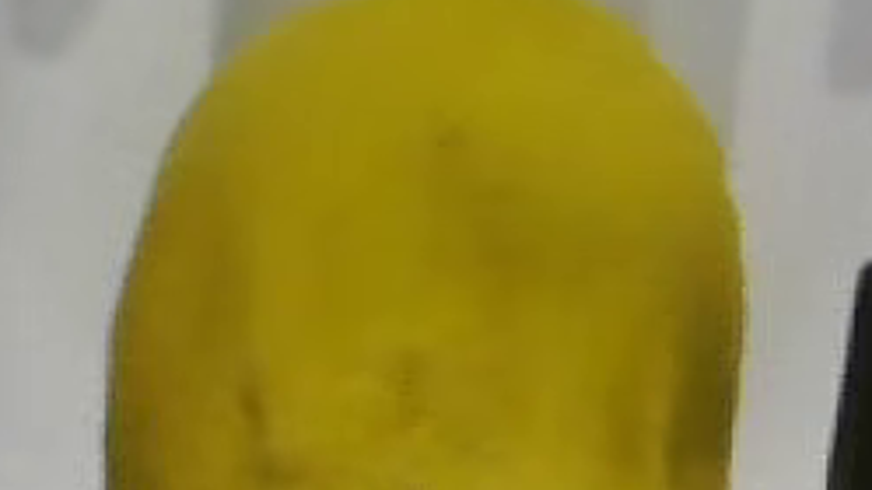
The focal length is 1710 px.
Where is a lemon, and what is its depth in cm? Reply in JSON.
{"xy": [425, 407], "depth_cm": 10.7}
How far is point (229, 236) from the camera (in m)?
0.112
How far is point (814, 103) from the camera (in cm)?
14.8
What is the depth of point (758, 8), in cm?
14.6
